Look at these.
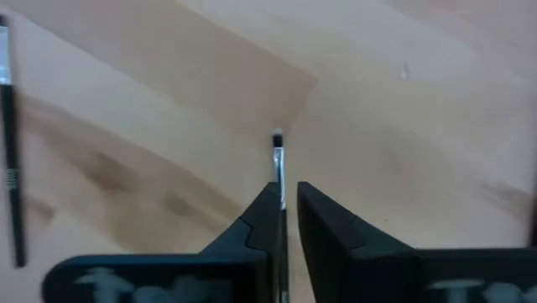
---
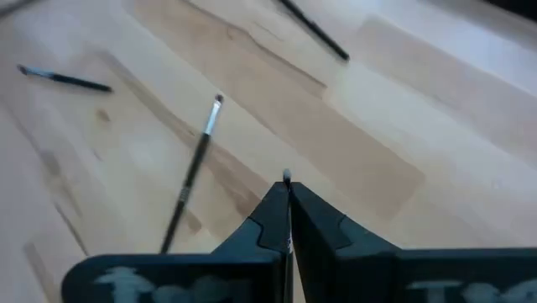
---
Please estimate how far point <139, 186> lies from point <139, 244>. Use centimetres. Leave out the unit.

4.7

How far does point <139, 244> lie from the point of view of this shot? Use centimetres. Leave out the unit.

21.3

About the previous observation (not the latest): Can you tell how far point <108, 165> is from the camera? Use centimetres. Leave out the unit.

14.6

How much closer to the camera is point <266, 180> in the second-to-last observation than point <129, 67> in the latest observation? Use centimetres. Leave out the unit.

13.4

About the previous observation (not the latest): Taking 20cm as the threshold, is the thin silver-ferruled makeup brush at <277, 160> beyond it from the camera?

No

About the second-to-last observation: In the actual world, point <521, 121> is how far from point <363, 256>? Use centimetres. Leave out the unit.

12.1

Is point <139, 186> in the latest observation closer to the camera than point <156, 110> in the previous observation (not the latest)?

No

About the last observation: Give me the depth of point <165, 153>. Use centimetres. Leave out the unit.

23.3

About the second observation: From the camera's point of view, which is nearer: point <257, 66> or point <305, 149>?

point <305, 149>

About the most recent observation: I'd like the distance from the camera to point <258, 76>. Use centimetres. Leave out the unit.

23.5

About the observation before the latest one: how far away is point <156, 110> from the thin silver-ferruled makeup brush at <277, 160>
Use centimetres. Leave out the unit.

6.7

